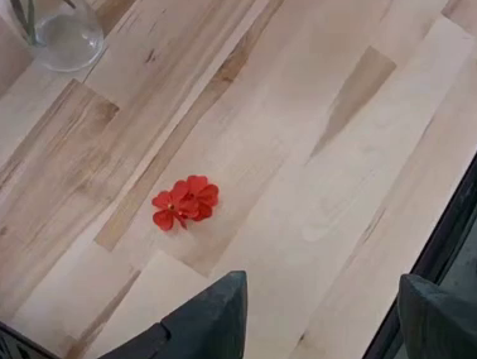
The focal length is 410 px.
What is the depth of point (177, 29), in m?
0.338
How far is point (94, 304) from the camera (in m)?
0.306
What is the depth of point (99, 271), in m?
0.309
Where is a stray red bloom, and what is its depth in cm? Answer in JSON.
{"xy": [186, 202], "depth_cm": 31.4}
